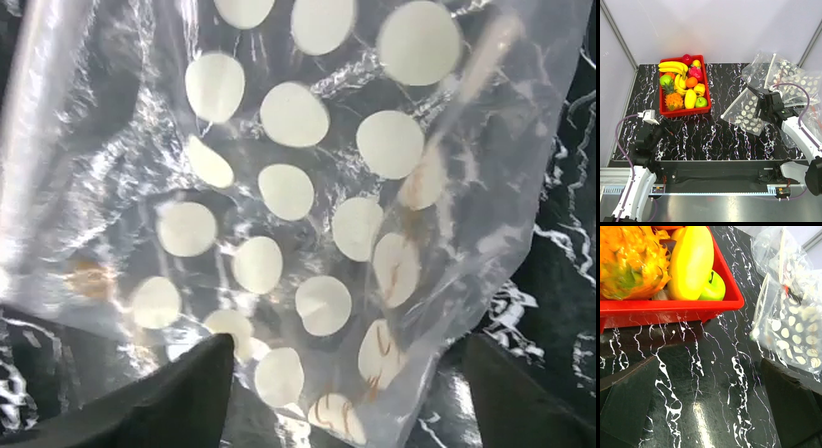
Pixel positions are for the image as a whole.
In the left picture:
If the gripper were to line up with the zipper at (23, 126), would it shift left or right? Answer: Hmm, left.
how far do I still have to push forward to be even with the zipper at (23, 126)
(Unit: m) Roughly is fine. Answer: Roughly 0.16 meters ahead of the tips.
